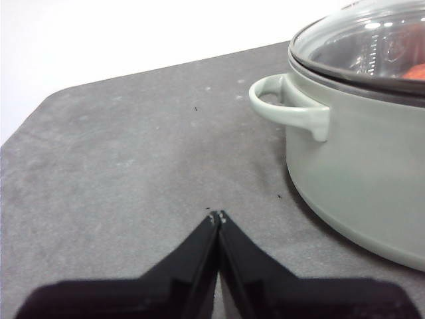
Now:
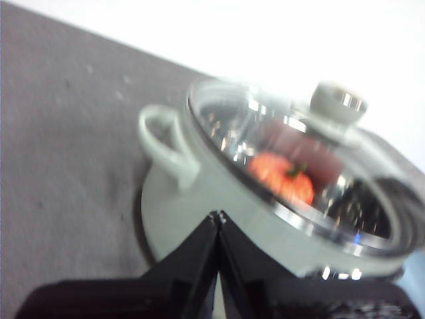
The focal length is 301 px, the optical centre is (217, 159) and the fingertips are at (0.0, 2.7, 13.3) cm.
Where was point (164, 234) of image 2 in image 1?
[323, 195]
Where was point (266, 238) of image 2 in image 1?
out of view
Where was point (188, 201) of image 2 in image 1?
[334, 148]
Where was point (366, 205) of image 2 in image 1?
out of view
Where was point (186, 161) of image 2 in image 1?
[313, 109]
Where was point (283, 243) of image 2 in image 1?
out of view
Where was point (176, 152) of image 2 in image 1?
[299, 106]
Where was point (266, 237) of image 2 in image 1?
out of view
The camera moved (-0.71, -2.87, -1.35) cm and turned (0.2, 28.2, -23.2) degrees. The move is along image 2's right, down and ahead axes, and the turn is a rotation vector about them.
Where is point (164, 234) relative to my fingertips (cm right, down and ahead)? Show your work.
Same point in image 1: (323, 195)
Lens distortion: small
Corrected for the turn = (323, 195) rotated by (-0.2, -28.2, 23.2) degrees = (152, 203)
Parallax in y = 203 - 234 = -31 px
Pixels from centre = 203 - 159 = 44 px
Depth = (focal length × move down - pixels from centre × move ahead) / parallax = (301 × (-2.87) - 44 × (-1.35)) / (-31) = (-863.87 - (-59.4)) / (-31) = -804.47 / (-31) = 26.0 cm
Right of the camera = (x - centre x) × depth / focal length = (164 - 217) × 26.0 / 301 = -4.6 cm
Down from the camera = (y - centre y) × depth / focal length = (234 - 159) × 26.0 / 301 = 6.5 cm
From the fingertips = (right, down, depth) - fingertips = (-4.6, 6.5, 26.0) - (0.0, 2.7, 13.3) = (-4.6, 3.8, 12.7) cm
Between the fingers? no
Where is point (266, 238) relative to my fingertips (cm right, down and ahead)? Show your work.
Same point in image 1: out of view, so can't triangulate
Estimated depth ≈ 20.3 cm
Right of the camera = (x - centre x) × depth / focal length = (266 - 217) × 20.3 / 301 = 3.3 cm
Down from the camera = (y - centre y) × depth / focal length = (238 - 159) × 20.3 / 301 = 5.3 cm
From the fingertips = (right, down, depth) - fingertips = (3.3, 5.3, 20.3) - (0.0, 2.7, 13.3) = (3.3, 2.6, 7.0) cm
Between the fingers? no
